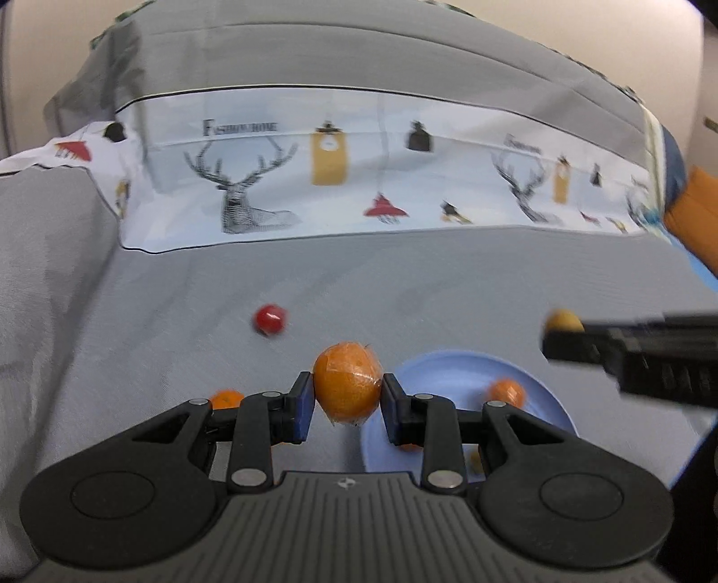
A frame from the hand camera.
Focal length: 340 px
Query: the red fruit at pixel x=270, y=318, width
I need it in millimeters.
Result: About 32 millimeters
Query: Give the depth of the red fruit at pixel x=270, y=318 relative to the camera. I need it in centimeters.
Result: About 32.8 centimeters
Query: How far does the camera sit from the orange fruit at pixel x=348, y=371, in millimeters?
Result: About 146 millimeters
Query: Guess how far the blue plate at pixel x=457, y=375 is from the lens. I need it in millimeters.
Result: About 307 millimeters
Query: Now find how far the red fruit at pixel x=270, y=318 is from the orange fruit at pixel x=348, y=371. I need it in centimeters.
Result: About 19.9 centimeters
